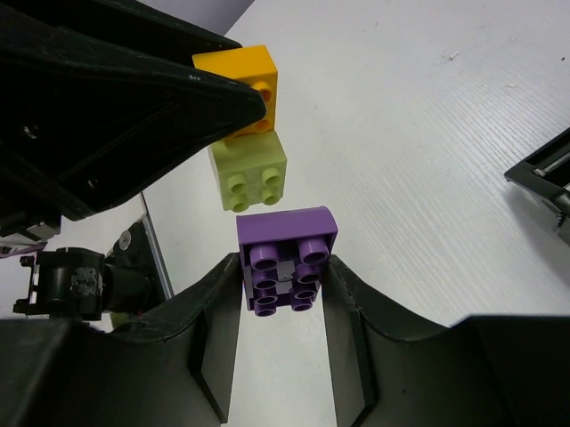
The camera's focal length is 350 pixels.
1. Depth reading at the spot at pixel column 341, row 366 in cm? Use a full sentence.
The spot at pixel column 341, row 366 is at a depth of 9.2 cm.
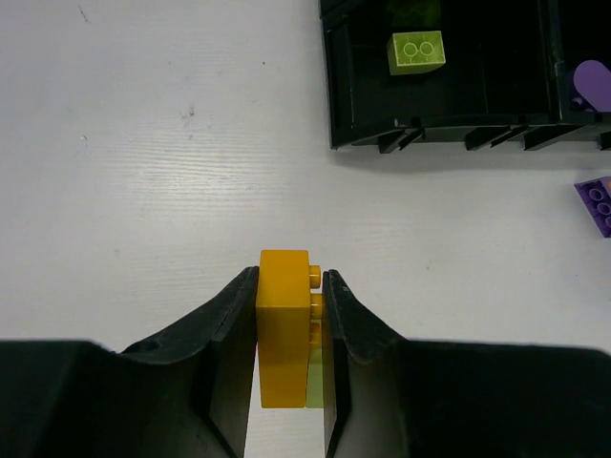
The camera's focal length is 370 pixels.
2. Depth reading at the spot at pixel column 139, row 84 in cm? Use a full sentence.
The spot at pixel column 139, row 84 is at a depth of 33.7 cm.
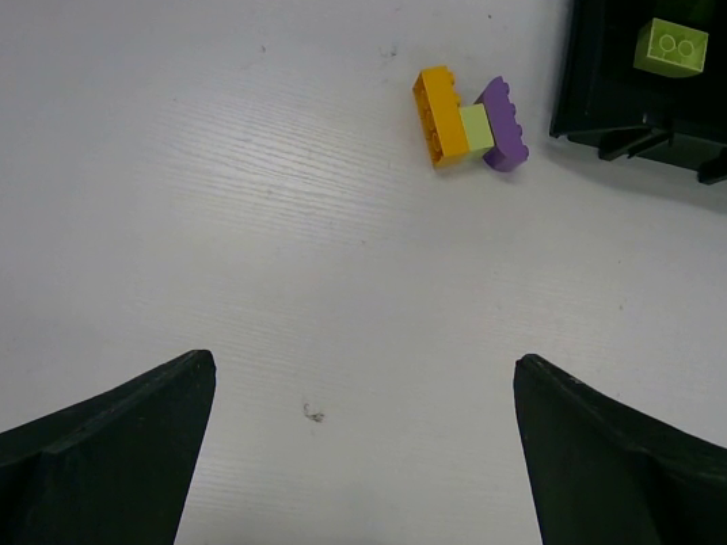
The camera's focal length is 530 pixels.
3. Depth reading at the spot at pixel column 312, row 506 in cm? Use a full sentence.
The spot at pixel column 312, row 506 is at a depth of 37.0 cm.
